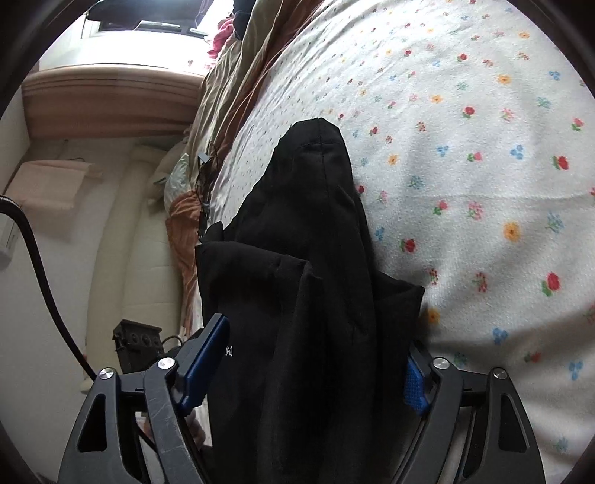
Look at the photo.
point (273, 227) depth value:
5.7 inches
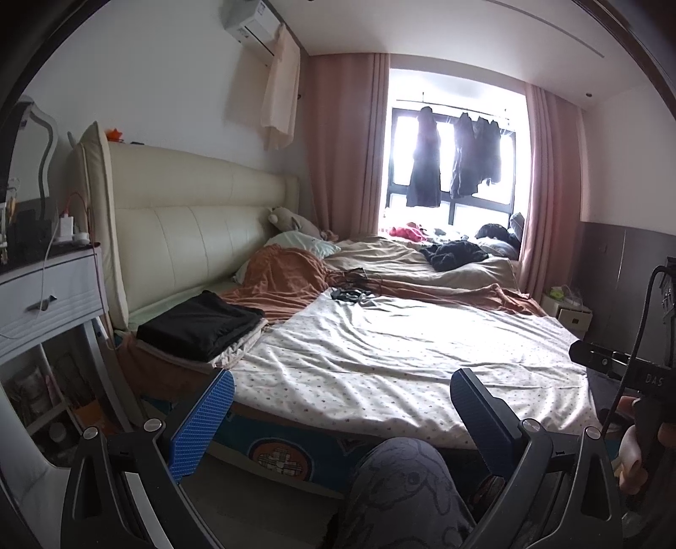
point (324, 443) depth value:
19.3 inches
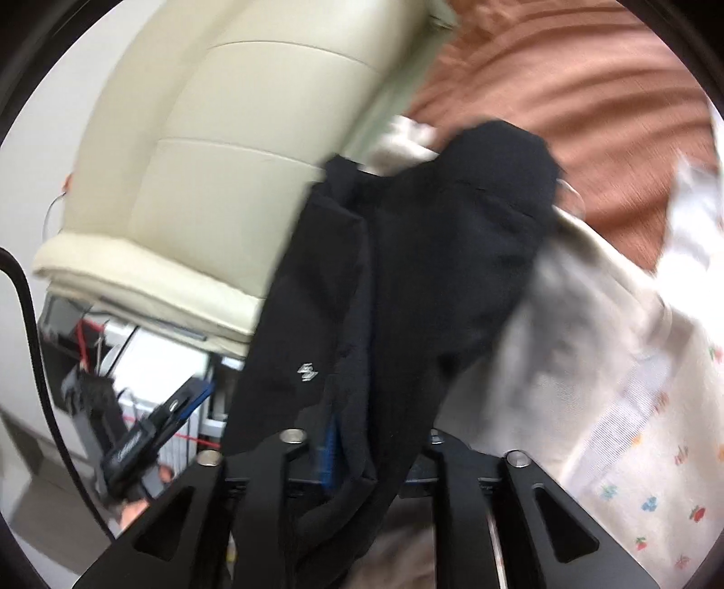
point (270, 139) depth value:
14.3 inches
